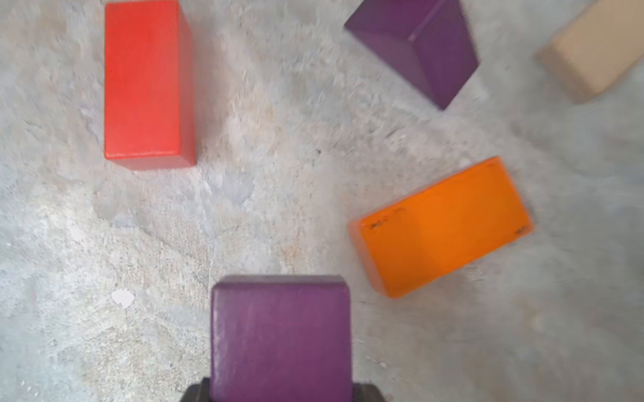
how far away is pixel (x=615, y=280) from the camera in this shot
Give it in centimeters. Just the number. 19.6
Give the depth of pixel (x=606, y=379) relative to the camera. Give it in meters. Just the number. 0.194
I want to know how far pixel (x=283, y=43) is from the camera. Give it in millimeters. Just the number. 189
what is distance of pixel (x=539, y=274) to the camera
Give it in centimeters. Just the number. 19.3
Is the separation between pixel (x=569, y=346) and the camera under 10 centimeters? No
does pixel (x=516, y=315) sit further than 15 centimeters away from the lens Yes
